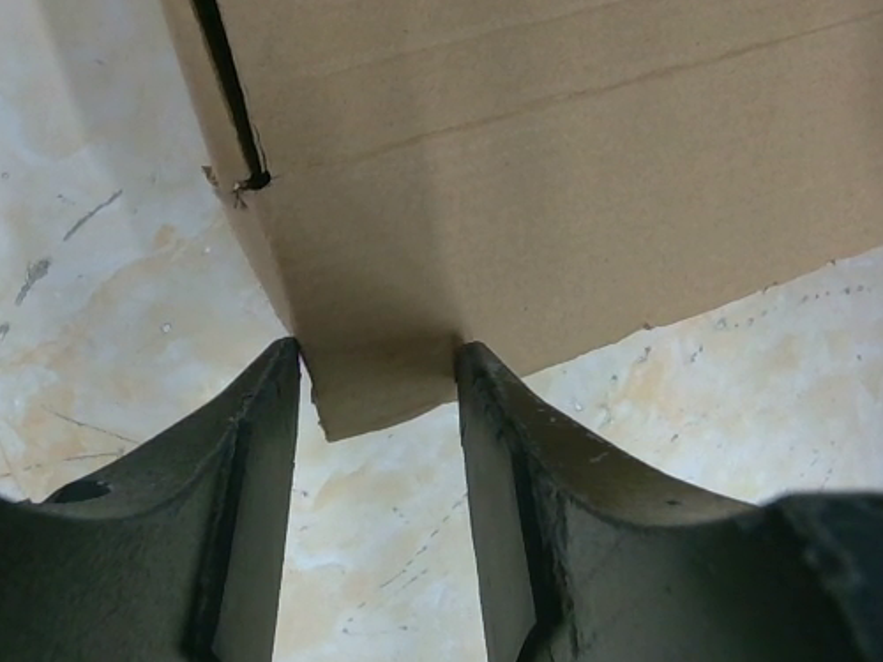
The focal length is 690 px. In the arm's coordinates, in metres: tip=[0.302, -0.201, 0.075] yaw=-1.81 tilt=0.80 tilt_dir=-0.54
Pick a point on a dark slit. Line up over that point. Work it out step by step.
Dark slit: at (209, 16)
Where the gripper would land: (387, 361)
Offset right in the image: about -0.035 m
Offset up in the image: about 0.070 m
Image right, in the arm's axes = (cos(yaw), sin(yaw)) = (cos(-1.81), sin(-1.81)) = (-0.237, -0.972)
Image up, in the arm's axes = (-sin(yaw), cos(yaw)) = (0.972, -0.237)
Move = offset right * image right + offset up * image up = -0.035 * (-0.237, -0.972) + 0.070 * (0.972, -0.237) = (0.076, 0.017) m
Target = tip + move = (0.302, -0.201) + (0.076, 0.017) = (0.378, -0.184) m
Length of the move = sqrt(0.076^2 + 0.017^2) = 0.078 m
Lined up to begin with (within 0.02 m)? 0.078 >= 0.02, so no
